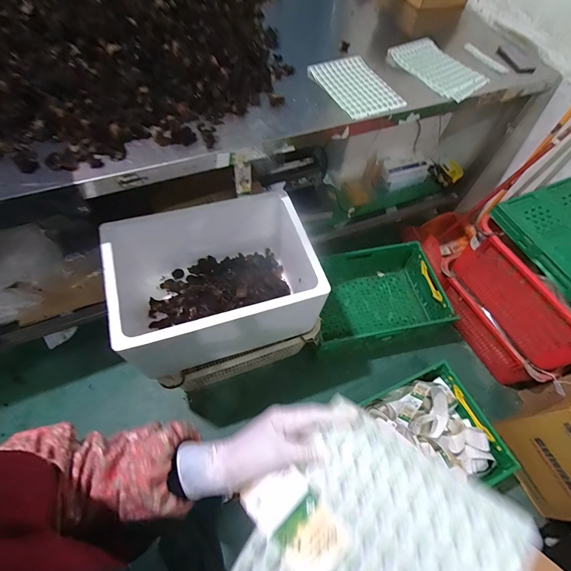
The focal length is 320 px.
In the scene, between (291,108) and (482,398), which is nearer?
(291,108)

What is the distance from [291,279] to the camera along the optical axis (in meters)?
1.24

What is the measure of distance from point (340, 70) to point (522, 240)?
83.7 centimetres

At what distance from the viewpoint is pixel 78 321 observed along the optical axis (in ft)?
4.19

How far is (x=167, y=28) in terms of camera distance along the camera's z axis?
845mm

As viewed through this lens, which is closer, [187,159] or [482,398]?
[187,159]

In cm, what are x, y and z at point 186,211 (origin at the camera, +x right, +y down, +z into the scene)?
(-31.2, -23.5, 101.9)

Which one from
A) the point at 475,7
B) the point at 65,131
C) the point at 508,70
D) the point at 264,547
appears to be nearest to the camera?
the point at 264,547

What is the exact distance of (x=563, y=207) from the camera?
1.14 m

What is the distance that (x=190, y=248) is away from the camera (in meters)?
1.14

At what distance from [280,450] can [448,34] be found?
180.9 centimetres

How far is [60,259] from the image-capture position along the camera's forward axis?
1.25 metres

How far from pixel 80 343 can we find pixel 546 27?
2.20m

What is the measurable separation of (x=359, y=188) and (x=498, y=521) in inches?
58.75

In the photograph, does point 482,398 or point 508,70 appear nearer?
point 508,70

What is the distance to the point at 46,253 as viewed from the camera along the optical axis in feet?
4.00

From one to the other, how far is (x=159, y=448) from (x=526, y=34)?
1750 mm

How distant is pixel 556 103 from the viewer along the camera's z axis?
119.2 centimetres

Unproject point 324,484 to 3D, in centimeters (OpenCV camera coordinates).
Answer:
(4.0, 20.4, 32.9)

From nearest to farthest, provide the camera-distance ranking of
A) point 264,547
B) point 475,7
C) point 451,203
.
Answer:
point 264,547
point 475,7
point 451,203

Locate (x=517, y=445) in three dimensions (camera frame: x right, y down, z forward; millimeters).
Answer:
(824, 570, 1138)

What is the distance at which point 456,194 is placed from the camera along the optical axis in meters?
1.64

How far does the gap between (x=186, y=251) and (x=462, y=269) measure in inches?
44.23
